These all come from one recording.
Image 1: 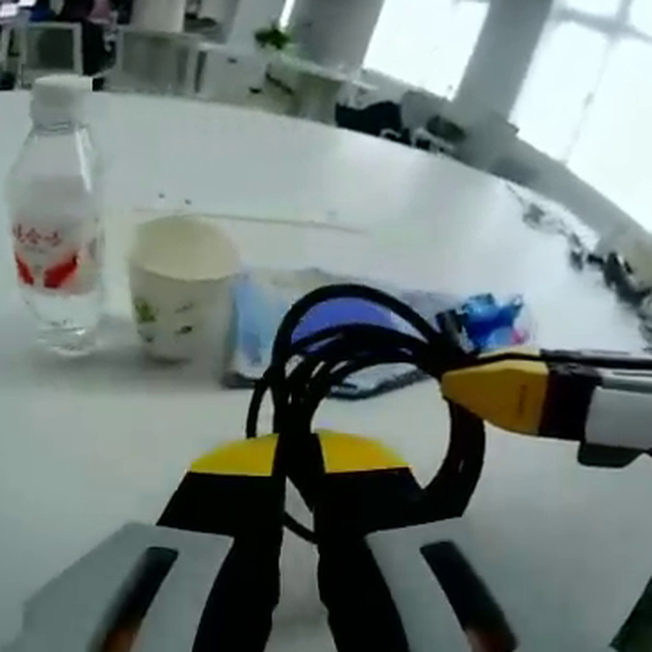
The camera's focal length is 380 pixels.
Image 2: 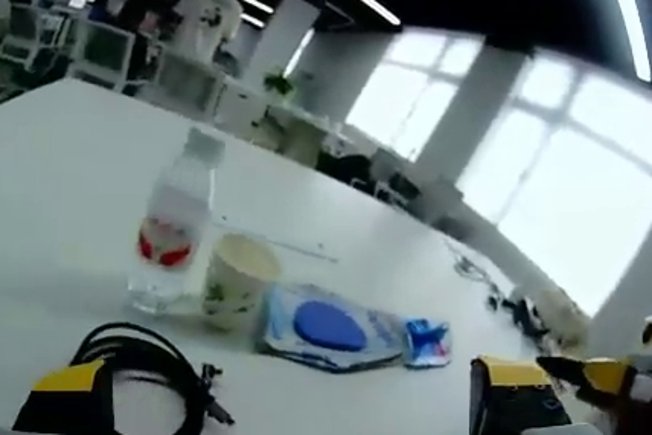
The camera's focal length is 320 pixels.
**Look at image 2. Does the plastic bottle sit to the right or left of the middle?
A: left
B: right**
A

